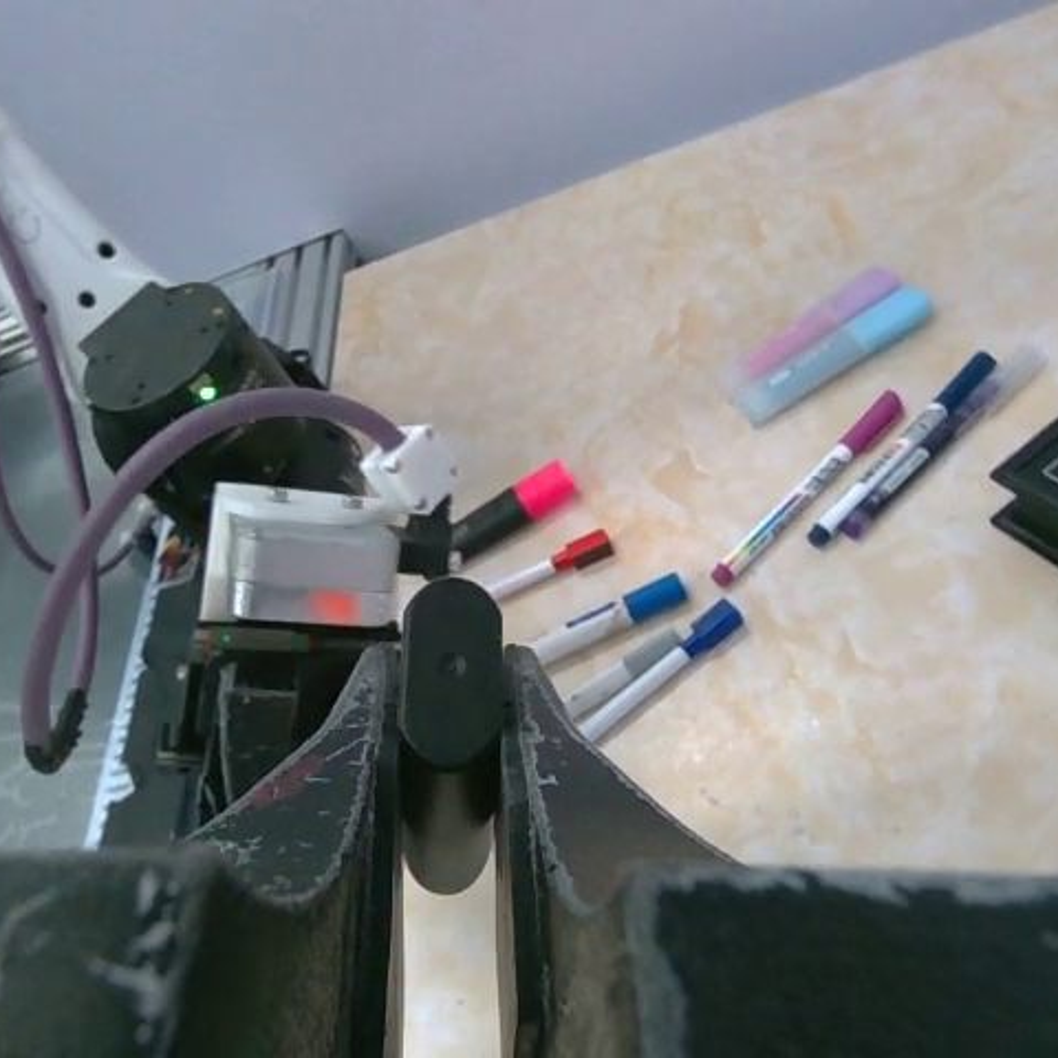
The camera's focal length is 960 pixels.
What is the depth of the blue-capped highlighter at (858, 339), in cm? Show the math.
True size ≈ 11.8 cm
Endpoints: (744, 412), (928, 296)
Size in the image = √((928 − 744)² + (412 − 296)²) = 218 px
Distance from the camera = focal length × true size / size in the image = 960 × 11.8 / 218 = 52.0 cm
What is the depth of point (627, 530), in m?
0.537
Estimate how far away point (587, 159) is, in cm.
79.9
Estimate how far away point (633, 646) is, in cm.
49.1
